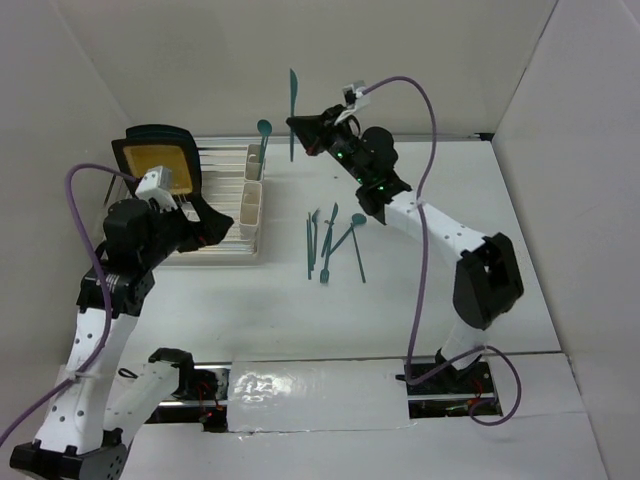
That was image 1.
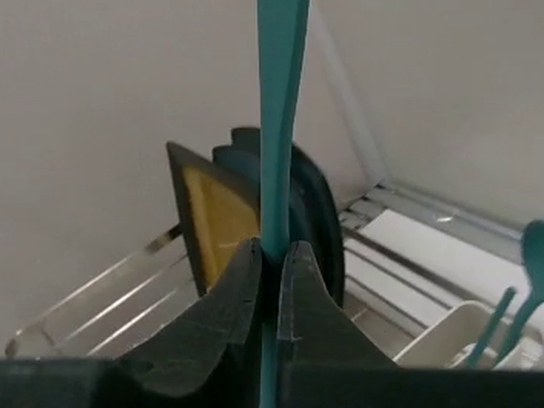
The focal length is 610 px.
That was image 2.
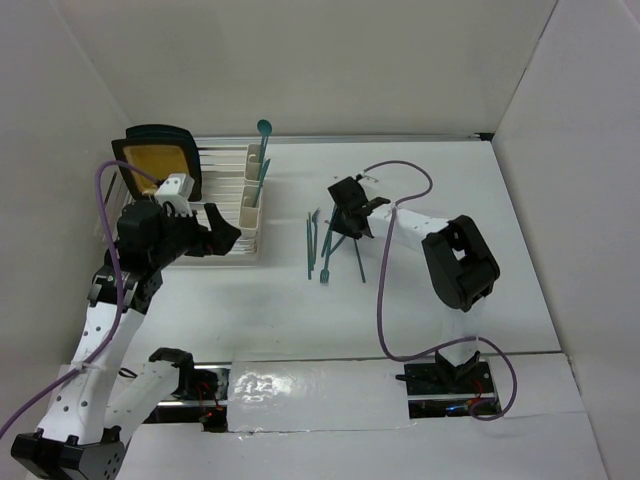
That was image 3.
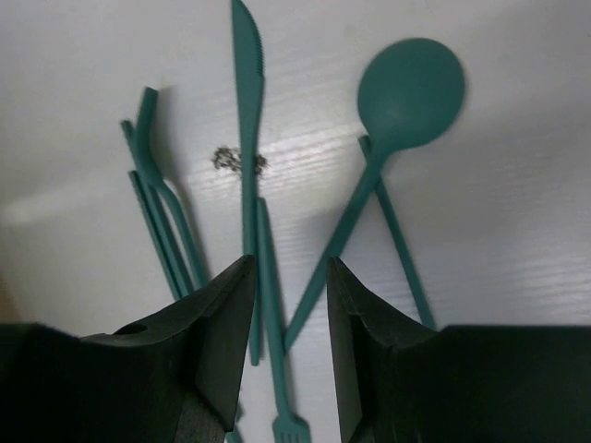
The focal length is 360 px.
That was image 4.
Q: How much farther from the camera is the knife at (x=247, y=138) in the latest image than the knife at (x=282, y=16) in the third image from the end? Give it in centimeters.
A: 6.3
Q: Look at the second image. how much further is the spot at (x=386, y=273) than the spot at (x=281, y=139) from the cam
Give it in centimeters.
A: 55.8
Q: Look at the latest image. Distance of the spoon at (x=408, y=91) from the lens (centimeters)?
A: 14.8
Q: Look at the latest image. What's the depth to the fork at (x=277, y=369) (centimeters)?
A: 20.4
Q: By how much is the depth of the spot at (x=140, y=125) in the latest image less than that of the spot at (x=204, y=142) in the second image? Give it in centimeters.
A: 55.1
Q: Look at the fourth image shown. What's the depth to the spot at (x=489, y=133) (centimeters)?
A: 14.8
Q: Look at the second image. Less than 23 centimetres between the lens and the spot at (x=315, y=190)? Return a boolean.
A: False
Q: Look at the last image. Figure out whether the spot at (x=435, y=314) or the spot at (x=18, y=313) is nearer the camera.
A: spot at (x=435, y=314)
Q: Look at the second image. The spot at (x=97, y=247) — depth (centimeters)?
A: 70.3
